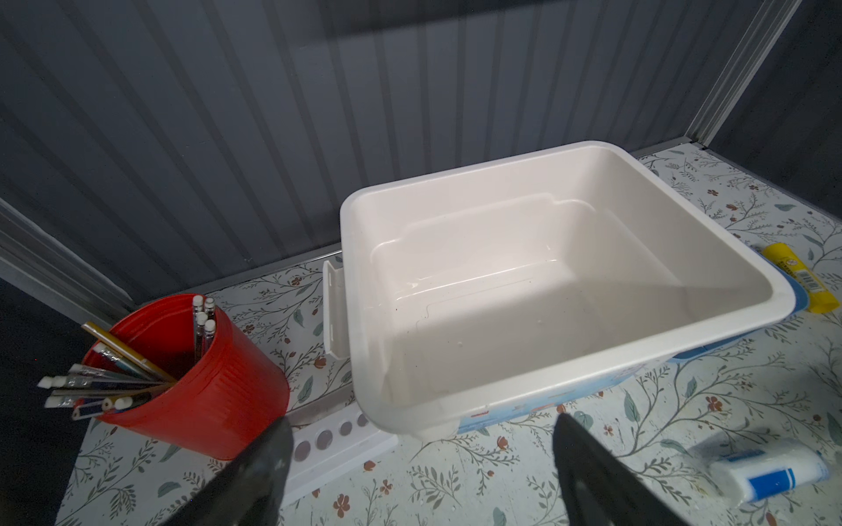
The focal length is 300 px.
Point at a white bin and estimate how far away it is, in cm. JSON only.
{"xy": [536, 272], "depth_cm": 44.6}
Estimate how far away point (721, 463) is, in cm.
27.8
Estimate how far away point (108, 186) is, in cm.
37.4
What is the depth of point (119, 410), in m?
0.209
